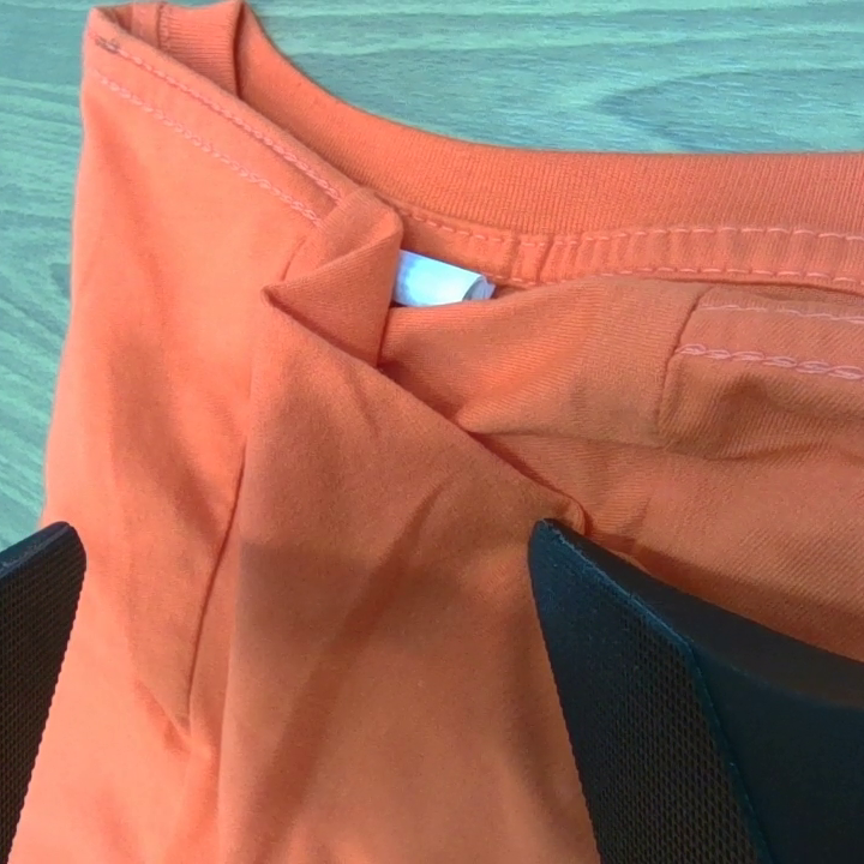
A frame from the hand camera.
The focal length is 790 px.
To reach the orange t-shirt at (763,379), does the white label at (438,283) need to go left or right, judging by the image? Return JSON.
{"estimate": "right"}
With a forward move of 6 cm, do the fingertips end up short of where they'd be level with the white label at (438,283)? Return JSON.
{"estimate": false}
